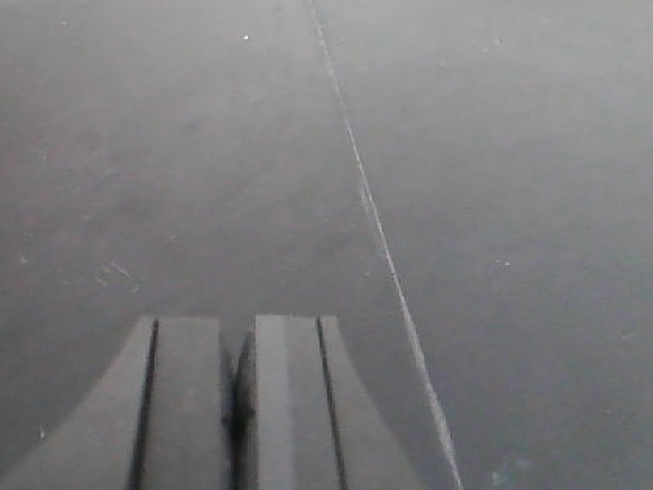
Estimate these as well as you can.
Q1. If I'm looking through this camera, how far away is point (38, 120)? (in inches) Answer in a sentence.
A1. The z-distance from the camera to point (38, 120) is 16.6 inches.

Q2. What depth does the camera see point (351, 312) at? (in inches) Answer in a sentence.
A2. Relative to the camera, point (351, 312) sits at a depth of 12.3 inches.

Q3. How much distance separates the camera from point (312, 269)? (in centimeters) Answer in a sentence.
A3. Point (312, 269) has a depth from the camera of 33.2 centimeters.

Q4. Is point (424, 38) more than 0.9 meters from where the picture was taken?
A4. No

